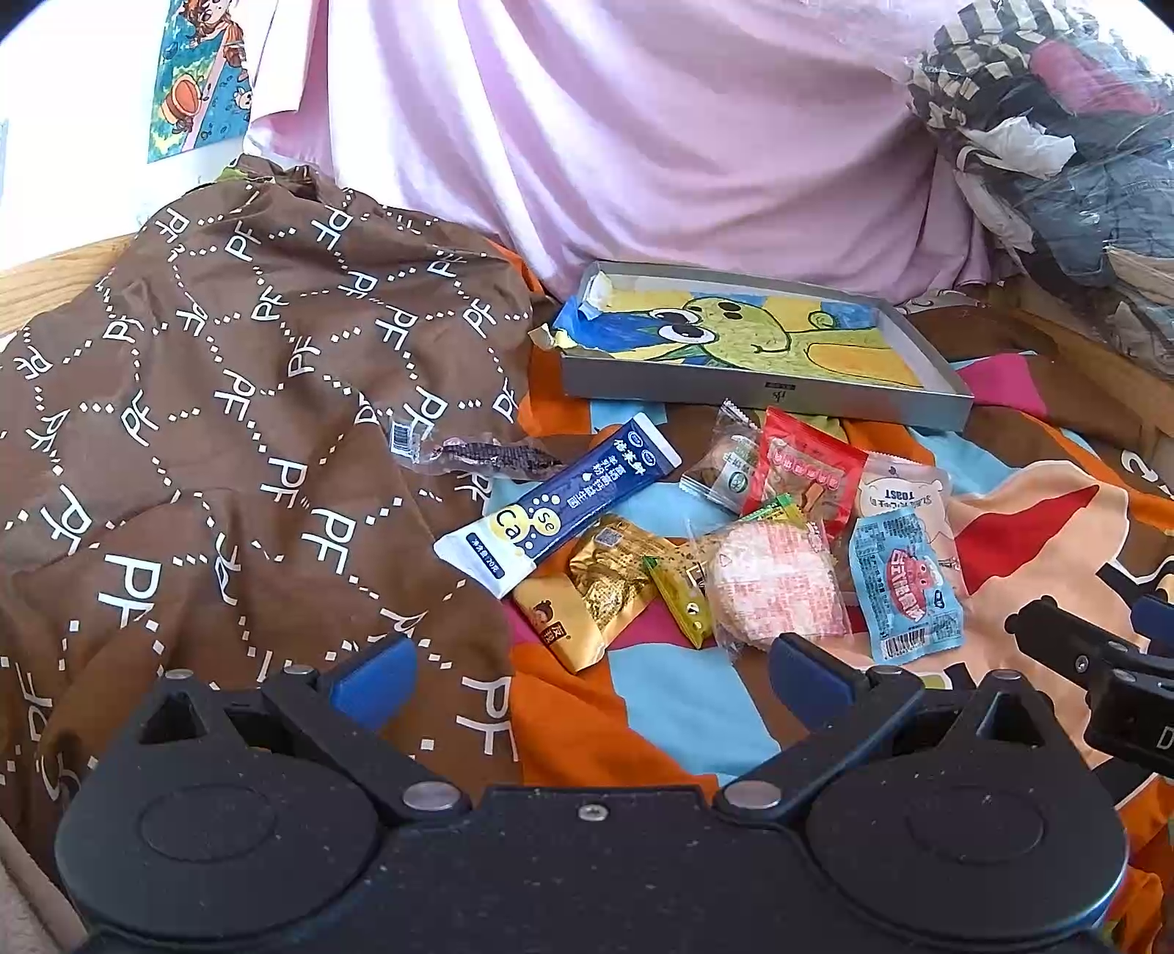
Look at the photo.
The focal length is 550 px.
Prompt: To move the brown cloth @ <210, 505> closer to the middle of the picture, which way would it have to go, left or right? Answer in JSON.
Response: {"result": "right"}

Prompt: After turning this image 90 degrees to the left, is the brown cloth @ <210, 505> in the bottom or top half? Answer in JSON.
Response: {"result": "bottom"}

